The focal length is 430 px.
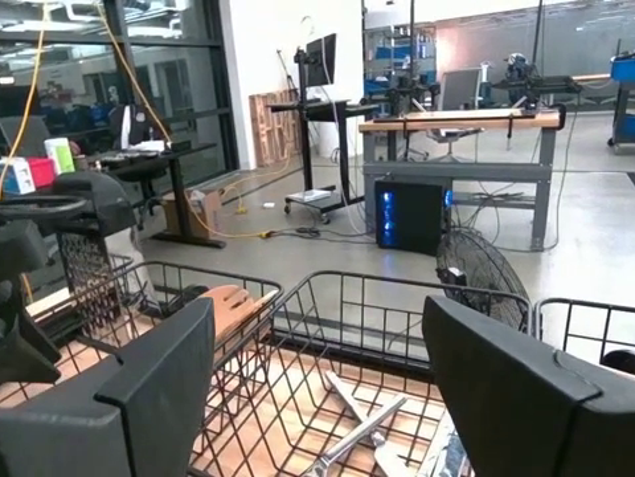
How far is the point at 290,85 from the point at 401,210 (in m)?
3.44

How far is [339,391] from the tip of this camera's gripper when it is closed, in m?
0.40

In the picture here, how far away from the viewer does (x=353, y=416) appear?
0.45 m

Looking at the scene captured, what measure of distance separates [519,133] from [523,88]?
1.099 ft

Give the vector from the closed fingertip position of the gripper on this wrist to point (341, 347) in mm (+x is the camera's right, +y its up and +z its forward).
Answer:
(27, -118, 431)

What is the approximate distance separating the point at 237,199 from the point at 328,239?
59.94 inches

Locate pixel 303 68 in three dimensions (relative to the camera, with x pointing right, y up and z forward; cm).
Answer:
(-11.9, 137.9, 348.5)

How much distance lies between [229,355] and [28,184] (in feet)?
6.95

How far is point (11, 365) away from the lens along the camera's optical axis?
0.33 m

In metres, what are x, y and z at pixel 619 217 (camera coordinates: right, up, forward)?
(2.251, 0.153, 3.365)

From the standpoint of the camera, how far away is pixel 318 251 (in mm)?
3251

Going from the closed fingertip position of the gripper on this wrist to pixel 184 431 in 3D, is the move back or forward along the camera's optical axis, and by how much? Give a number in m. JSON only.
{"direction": "back", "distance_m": 0.029}

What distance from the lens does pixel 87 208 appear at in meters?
0.53

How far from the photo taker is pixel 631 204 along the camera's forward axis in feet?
11.82

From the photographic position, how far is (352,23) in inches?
191.97

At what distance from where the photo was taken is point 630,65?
4660 millimetres

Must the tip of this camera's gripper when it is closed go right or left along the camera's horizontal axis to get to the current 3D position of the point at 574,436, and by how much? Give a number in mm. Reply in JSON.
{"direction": "right", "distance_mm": 33}

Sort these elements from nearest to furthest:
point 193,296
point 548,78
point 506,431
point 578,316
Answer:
point 506,431
point 193,296
point 578,316
point 548,78

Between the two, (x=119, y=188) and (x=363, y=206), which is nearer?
(x=119, y=188)

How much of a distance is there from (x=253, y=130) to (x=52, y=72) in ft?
8.04

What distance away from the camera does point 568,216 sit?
3475 mm

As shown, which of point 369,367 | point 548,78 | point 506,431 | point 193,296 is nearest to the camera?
point 506,431

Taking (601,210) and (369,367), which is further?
(601,210)

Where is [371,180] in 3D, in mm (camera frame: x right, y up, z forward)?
(406, 445, 3374)

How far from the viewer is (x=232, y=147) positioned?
555.2 cm

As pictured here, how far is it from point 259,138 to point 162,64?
1487 millimetres

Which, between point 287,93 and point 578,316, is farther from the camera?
point 287,93
